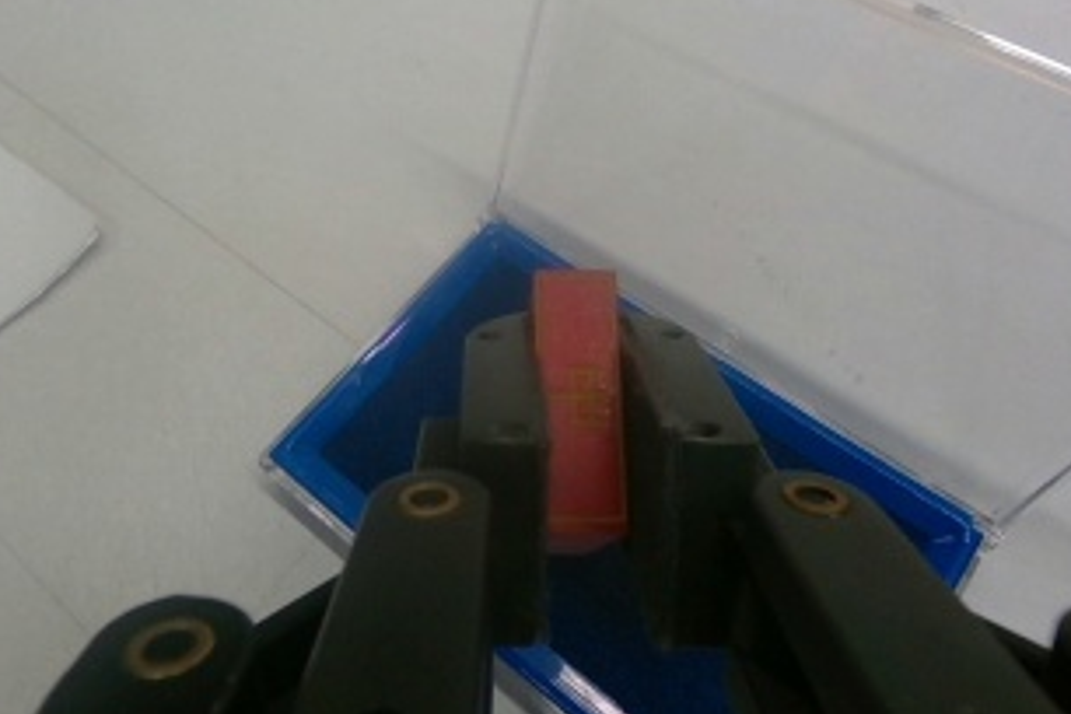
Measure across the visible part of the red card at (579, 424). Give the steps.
True size ≈ 3.7 cm
Opposite edges: (575, 270), (583, 550)
Size in pixels = √((583 − 575)² + (550 − 270)²) = 280 px
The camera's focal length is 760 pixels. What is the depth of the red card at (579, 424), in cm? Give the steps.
Distance = focal length × true size / size in pixels = 760 × 3.7 / 280 = 10.0 cm
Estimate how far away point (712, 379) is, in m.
0.088
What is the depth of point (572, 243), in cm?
21.4
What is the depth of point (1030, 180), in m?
0.215
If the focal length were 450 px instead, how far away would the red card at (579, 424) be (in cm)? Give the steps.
Distance = focal length × true size / size in pixels = 450 × 3.7 / 280 = 5.9 cm
